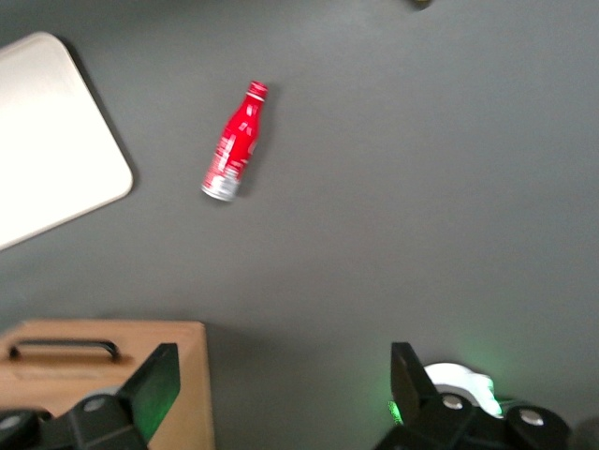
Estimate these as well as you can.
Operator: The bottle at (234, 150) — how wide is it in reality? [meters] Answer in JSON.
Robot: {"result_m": 0.052}
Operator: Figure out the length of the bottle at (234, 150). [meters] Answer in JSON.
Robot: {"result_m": 0.194}
